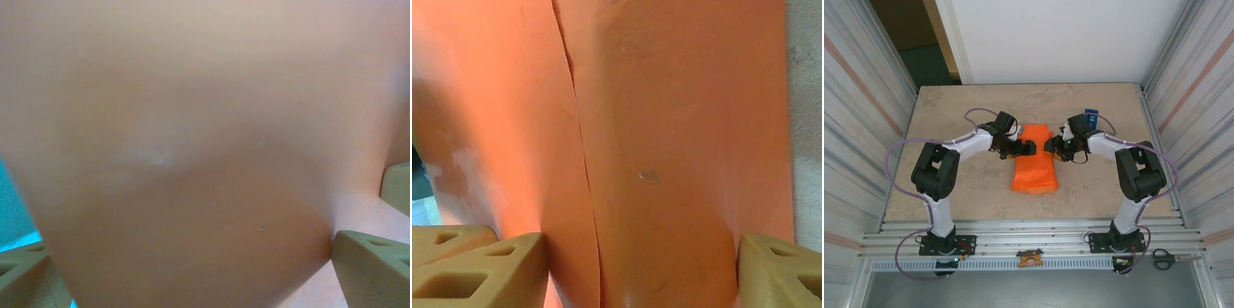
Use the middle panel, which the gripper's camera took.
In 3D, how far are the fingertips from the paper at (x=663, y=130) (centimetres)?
About 3.6cm.
